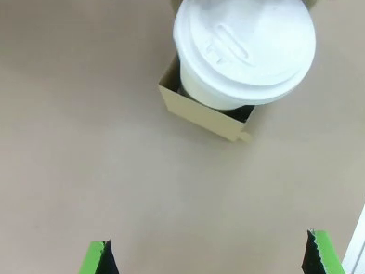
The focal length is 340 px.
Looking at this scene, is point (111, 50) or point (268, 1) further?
point (111, 50)

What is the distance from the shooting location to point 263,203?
359 millimetres

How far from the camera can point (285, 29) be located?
188 millimetres

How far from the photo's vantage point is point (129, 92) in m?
0.375

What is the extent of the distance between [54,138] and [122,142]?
0.265 feet

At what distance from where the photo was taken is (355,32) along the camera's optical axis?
389mm

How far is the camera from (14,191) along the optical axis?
14.20 inches

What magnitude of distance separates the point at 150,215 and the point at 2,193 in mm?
183

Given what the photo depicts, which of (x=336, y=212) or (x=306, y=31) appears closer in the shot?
(x=306, y=31)

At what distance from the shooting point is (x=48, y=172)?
364 millimetres

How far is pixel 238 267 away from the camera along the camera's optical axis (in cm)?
34.9

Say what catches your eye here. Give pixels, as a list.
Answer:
- carrier (203,109)

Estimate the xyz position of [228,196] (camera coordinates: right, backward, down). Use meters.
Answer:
(0.050, -0.360, 0.065)

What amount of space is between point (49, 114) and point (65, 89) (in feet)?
0.113

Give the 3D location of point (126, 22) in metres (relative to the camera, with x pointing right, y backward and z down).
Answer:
(-0.069, -0.387, -0.137)

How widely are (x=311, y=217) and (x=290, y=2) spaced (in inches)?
10.03

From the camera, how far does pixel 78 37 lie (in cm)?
38.4

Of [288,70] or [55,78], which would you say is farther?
[55,78]
